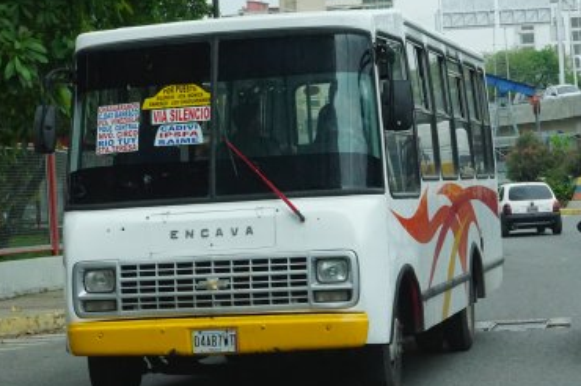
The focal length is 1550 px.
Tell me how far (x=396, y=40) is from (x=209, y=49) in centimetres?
159

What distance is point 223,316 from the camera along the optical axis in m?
9.68

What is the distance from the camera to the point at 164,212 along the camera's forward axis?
32.5 feet

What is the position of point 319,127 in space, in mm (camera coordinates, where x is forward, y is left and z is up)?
(9994, -188, 421)

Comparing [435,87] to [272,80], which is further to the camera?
[435,87]

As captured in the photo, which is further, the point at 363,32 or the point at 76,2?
the point at 76,2

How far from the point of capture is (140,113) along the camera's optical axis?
33.7 ft

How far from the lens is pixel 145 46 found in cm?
1036

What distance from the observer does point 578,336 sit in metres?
14.6

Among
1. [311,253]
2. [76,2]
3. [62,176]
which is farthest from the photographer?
[62,176]

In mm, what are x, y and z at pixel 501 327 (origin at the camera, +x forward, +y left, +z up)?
(16262, -2201, -1398)

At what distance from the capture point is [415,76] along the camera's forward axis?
1190 cm

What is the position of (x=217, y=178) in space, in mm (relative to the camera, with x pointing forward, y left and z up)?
(9985, 472, 96)

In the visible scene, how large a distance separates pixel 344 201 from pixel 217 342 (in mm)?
1195

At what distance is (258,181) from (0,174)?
13874 mm

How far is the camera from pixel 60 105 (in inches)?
783

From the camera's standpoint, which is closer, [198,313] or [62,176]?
[198,313]

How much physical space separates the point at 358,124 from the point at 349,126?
0.22ft

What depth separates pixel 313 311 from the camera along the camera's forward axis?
9643 mm

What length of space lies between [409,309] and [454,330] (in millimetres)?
2738

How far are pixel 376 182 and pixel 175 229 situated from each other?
52.3 inches

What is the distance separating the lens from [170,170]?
1008 centimetres

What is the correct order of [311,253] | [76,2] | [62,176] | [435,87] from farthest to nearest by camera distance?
[62,176]
[76,2]
[435,87]
[311,253]
